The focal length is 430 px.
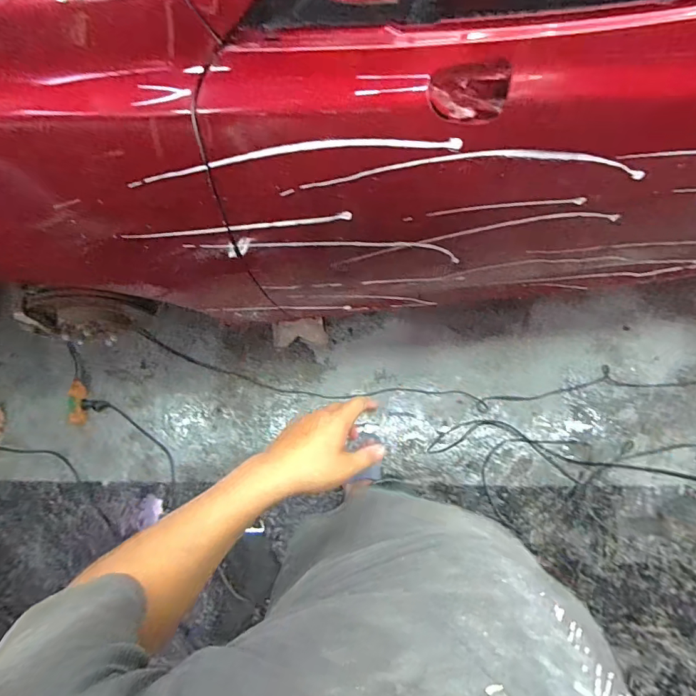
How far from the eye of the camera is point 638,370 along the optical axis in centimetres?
142.8

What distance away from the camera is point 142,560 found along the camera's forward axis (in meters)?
0.384

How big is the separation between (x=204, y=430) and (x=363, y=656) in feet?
4.397

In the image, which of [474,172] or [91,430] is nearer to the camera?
[474,172]

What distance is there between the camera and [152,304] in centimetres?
134.5

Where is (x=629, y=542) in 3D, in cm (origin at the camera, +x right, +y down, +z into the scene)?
(84.8, 58.8, 131.0)

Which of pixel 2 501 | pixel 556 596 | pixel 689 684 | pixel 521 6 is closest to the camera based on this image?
pixel 556 596

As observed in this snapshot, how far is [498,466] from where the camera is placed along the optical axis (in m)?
1.379

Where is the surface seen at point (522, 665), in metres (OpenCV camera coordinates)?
(0.117, 0.212, 0.290)

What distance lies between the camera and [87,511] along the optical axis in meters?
1.467

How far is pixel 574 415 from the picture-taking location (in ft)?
4.585

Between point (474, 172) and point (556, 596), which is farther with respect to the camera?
point (474, 172)

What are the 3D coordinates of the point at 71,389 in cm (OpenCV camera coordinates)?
(-95.2, 14.3, 149.5)

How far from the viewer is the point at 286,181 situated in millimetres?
581

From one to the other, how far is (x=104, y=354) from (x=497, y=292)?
1347mm

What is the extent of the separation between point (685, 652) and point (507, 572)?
4.537ft

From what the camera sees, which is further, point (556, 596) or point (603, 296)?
point (603, 296)

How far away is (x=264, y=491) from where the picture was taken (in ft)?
1.379

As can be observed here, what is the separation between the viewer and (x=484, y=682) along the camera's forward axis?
0.842 feet

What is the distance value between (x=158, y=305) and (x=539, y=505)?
1.339 m

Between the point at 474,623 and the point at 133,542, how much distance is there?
30.4 centimetres

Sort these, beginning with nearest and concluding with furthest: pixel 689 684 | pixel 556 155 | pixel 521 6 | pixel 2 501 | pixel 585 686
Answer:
1. pixel 585 686
2. pixel 521 6
3. pixel 556 155
4. pixel 689 684
5. pixel 2 501

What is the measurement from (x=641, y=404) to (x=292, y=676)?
1.527 metres
